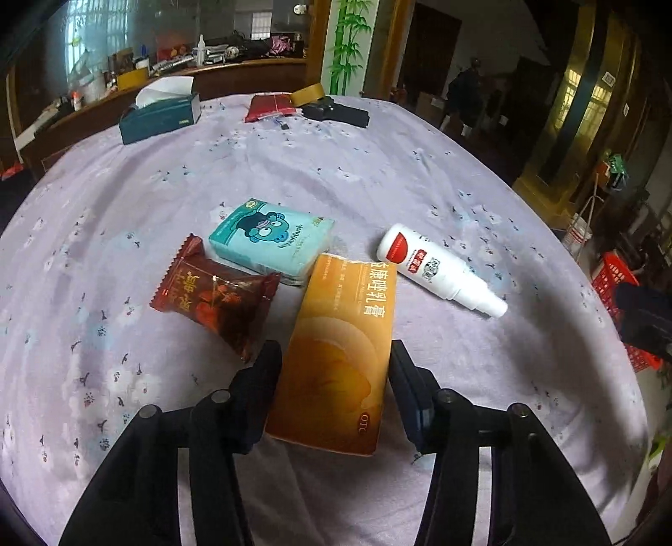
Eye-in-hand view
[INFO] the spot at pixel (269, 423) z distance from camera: 8.9 centimeters
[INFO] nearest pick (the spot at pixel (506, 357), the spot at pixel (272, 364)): the spot at pixel (272, 364)
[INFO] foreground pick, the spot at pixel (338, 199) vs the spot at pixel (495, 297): the spot at pixel (495, 297)
